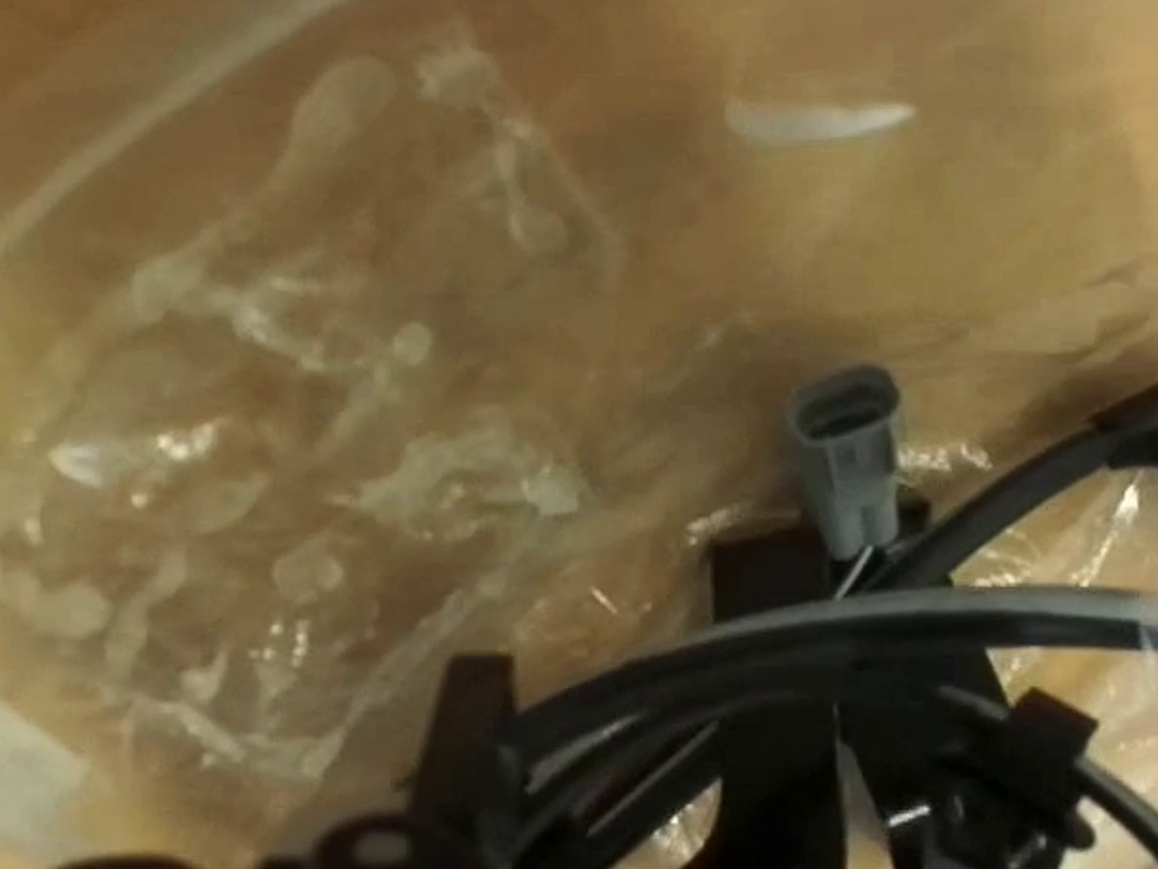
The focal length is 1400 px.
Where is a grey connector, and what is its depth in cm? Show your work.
Pixel: (840, 410)
Endpoints: (843, 370), (843, 559)
Size in pixels = 559 - 370 = 189 px
Physical size ≈ 3.1 cm
Depth = focal length × physical size / size in pixels = 1400 × 3.1 / 189 = 23.0 cm
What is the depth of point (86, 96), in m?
0.176
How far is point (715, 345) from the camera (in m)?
0.221
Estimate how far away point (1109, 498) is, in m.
0.257
